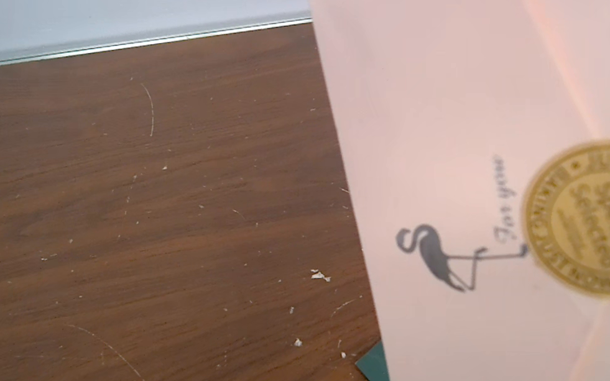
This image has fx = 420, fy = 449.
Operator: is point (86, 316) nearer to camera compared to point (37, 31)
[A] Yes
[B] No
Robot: [A] Yes
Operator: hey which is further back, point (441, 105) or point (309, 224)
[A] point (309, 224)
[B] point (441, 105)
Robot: [A] point (309, 224)
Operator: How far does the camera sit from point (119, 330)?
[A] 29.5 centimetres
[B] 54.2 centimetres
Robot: [A] 29.5 centimetres
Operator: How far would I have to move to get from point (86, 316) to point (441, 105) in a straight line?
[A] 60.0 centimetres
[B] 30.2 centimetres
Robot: [B] 30.2 centimetres
